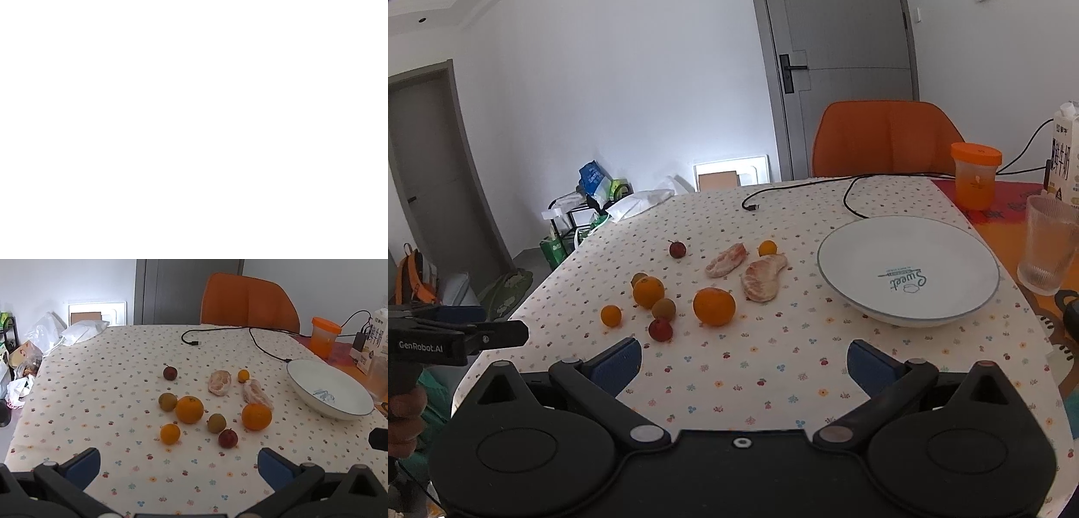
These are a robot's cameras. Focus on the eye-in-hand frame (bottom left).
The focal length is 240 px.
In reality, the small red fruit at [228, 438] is 0.026 meters wide.
